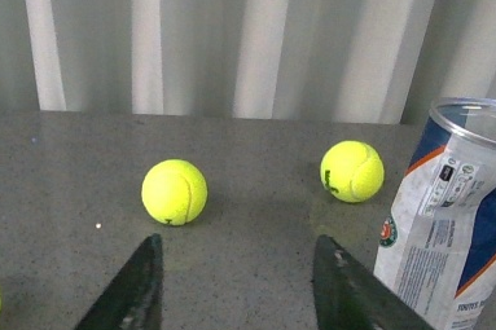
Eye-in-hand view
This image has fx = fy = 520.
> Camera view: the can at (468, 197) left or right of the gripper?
My answer: right.
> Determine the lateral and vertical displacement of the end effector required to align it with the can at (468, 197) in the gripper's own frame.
Go 16.5 cm to the right and 11.4 cm down.
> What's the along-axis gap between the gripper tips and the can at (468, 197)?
17.9 cm in the pointing direction.
